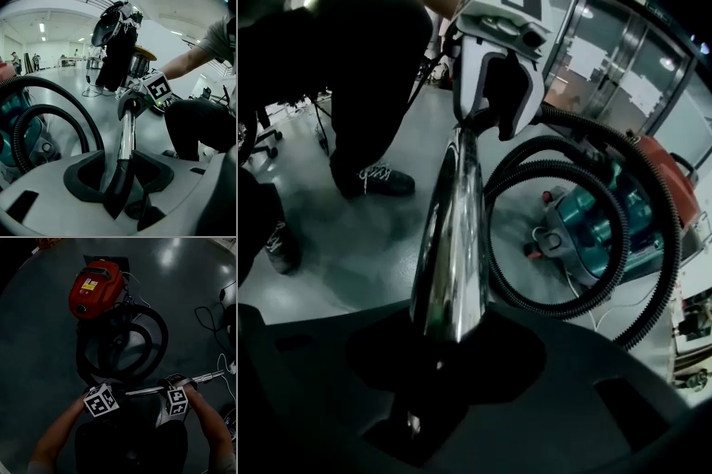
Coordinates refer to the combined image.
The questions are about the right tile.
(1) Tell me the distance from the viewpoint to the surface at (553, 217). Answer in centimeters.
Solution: Depth: 44.2 centimeters.
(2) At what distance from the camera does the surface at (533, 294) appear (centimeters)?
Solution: That's 39.0 centimeters.
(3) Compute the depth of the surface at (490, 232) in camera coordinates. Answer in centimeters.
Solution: Maybe 44.4 centimeters.
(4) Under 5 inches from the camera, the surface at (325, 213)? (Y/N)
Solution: N.
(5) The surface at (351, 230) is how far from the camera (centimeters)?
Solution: It's roughly 29.9 centimeters from the lens.
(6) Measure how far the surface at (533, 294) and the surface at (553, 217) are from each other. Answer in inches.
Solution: Approximately 9.8 inches.
